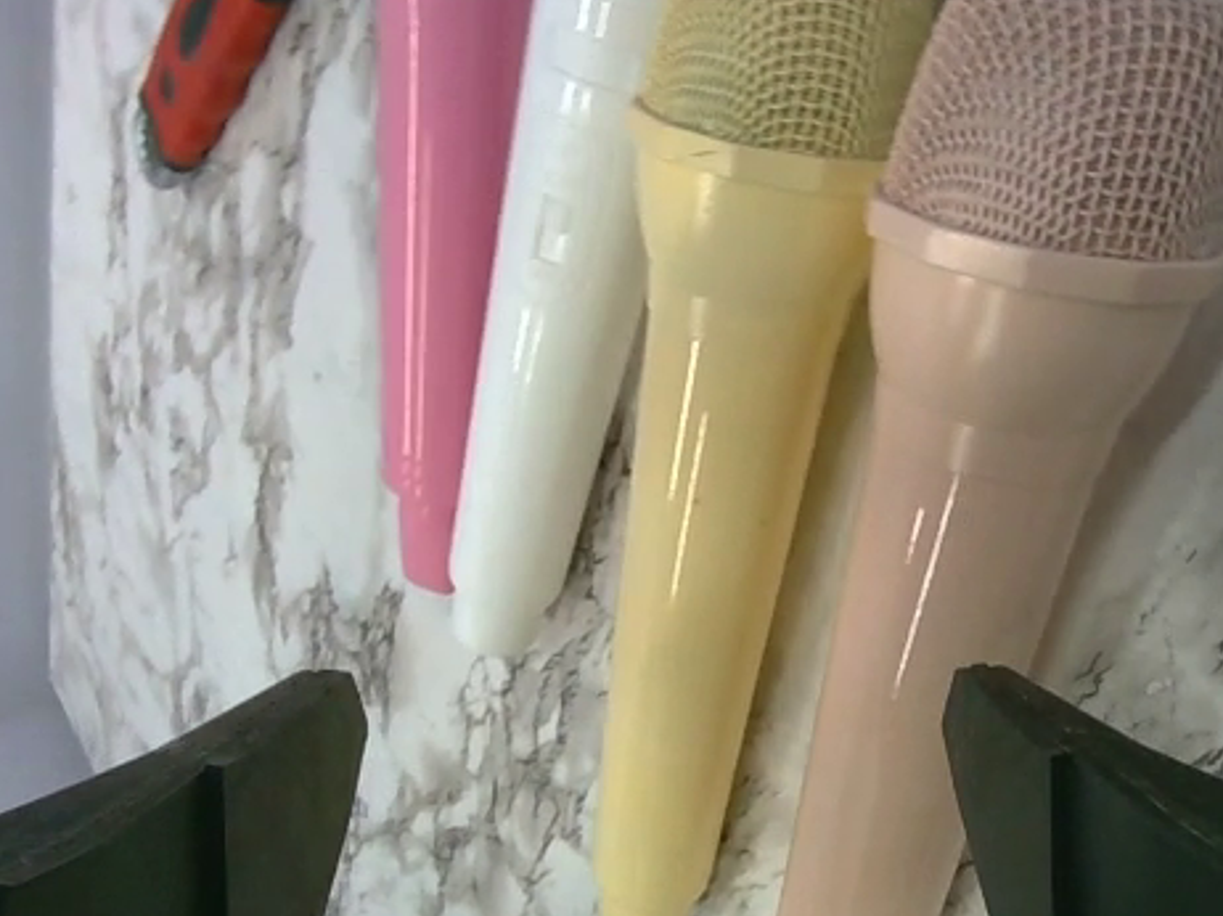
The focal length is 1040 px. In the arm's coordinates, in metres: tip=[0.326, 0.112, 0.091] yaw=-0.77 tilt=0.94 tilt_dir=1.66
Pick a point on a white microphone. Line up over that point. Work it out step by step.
White microphone: pixel (567, 287)
Spot straight below the gripper: (844, 616)
Gap right in the picture ≈ -0.074 m
Gap up in the picture ≈ 0.052 m
Picture right, in the arm's axes = (cos(yaw), sin(yaw)) = (cos(-0.77), sin(-0.77)) = (0.718, -0.696)
Picture up, in the arm's axes = (-sin(yaw), cos(yaw)) = (0.696, 0.718)
Move = gap right × picture right + gap up × picture up = -0.074 × (0.718, -0.696) + 0.052 × (0.696, 0.718) = (-0.017, 0.089) m
Target = tip + move = (0.326, 0.112) + (-0.017, 0.089) = (0.309, 0.201) m
Distance to move = √((-0.017)² + 0.089²) = 0.091 m
Lined up before the move (within 0.02 m)? 0.091 ≥ 0.02, so no
